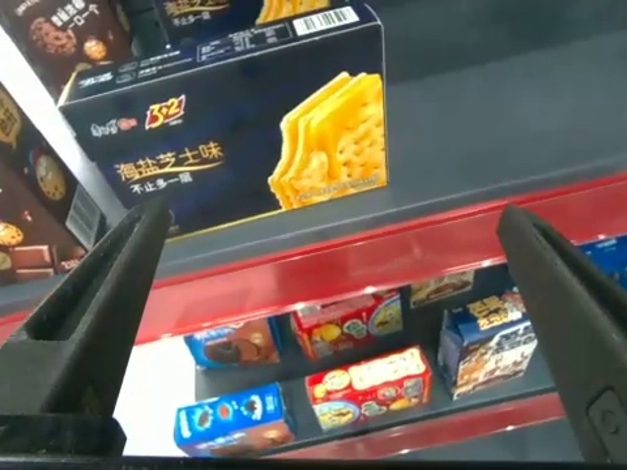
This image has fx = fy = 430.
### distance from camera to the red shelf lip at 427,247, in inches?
Approximately 9.8 in.

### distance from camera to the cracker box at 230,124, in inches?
Approximately 8.3 in.

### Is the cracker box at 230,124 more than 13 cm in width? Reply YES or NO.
NO.

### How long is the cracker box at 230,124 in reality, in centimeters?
Approximately 14.8 cm.

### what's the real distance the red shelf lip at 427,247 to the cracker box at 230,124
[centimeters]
Approximately 13.1 cm.

